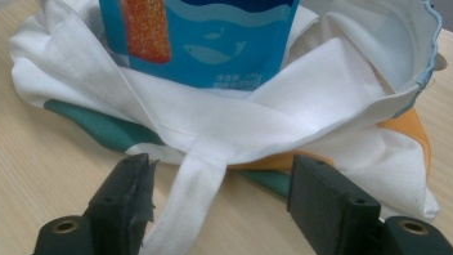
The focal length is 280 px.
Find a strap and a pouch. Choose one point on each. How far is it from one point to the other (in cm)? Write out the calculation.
Strap: at (192, 193), depth ≈ 14.0 cm
Pouch: at (224, 39), depth ≈ 18.2 cm
Gap across the image ≈ 9.7 cm
Depth gap = 18.2 - 14.0 = 4.2 cm
Distance = √(gap across the image² + depth gap²) = √(9.7² + 4.2²) = 10.6 cm
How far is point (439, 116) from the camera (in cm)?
24.0
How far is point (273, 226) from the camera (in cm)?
17.5
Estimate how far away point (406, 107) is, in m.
0.15
